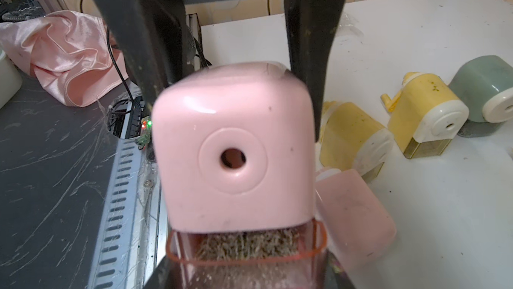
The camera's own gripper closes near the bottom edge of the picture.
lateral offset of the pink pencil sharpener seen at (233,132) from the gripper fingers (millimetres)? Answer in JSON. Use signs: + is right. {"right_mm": -5}
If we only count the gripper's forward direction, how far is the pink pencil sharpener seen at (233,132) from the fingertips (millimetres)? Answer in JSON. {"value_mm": 5}
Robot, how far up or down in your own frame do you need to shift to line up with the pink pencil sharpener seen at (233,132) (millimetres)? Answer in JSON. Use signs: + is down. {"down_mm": -52}
